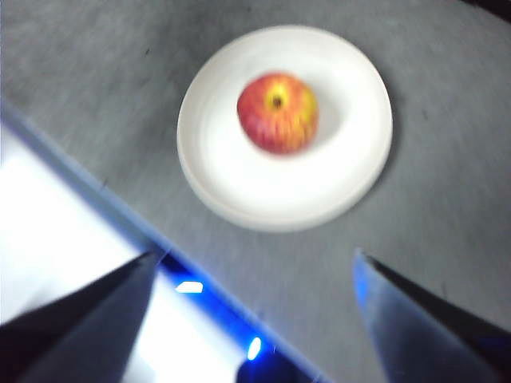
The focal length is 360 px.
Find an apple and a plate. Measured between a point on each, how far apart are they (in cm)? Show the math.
Apple: at (277, 107), depth ≈ 29.5 cm
Plate: at (261, 191), depth ≈ 34.9 cm
Difference in the image plane ≈ 7.0 cm
Depth difference = 34.9 - 29.5 = 5.4 cm
Distance = √(difference in the image plane² + depth difference²) = √(7.0² + 5.4²) = 8.8 cm
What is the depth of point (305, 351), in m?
0.320
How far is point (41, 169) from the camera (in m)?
0.400
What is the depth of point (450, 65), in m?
0.336
